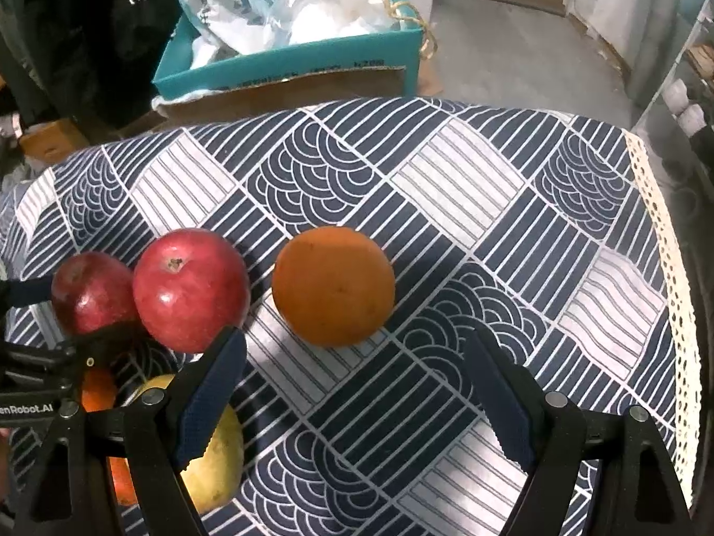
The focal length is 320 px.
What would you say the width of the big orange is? 6.0 cm
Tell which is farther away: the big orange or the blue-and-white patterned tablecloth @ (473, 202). the blue-and-white patterned tablecloth
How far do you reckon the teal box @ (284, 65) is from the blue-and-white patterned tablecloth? 28.0 cm
